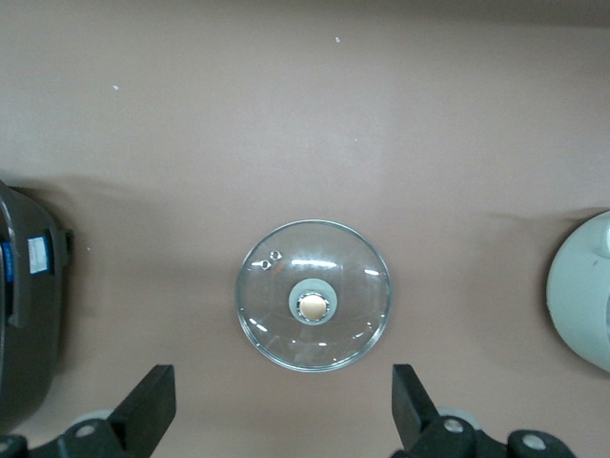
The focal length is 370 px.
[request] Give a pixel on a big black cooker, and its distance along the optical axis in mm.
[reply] (29, 315), 458 millimeters
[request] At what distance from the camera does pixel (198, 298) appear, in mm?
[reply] Around 571 millimeters.
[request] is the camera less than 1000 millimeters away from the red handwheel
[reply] No red handwheel in view, so I can't say.
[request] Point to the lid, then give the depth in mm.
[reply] (315, 297), 535 millimeters
